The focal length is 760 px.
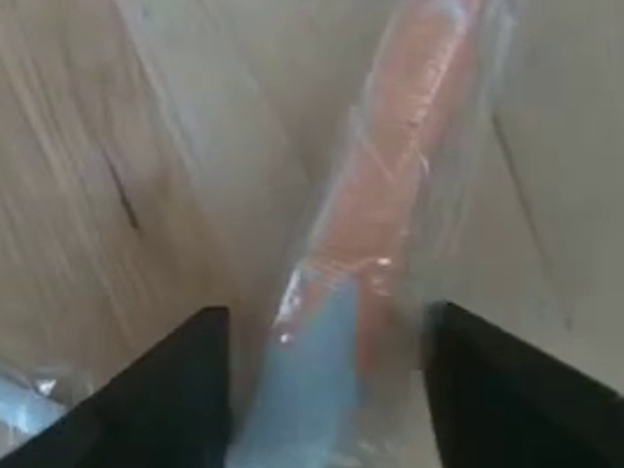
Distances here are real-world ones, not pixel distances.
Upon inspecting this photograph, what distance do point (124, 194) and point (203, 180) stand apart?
12 mm

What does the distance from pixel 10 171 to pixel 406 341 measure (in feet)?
0.211

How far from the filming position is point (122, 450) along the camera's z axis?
64mm

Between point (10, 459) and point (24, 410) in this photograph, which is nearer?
point (10, 459)

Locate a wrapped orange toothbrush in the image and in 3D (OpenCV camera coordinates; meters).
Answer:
(383, 124), at (0.010, -0.016, 0.110)

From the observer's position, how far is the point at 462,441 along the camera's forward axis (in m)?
0.093

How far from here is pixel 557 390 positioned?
0.079m

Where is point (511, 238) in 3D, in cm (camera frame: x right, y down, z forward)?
(2.9, 0.1, 11.4)

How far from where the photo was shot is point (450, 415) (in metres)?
0.096

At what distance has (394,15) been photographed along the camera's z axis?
108mm

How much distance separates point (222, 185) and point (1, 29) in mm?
40

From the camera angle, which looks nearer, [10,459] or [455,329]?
[10,459]

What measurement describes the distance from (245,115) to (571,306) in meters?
0.057

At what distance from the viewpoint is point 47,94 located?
0.108 metres

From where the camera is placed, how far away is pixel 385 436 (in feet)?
0.383

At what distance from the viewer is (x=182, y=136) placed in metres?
0.110

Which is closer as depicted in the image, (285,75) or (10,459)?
(10,459)

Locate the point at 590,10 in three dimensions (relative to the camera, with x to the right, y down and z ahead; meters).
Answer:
(0.040, -0.032, 0.109)
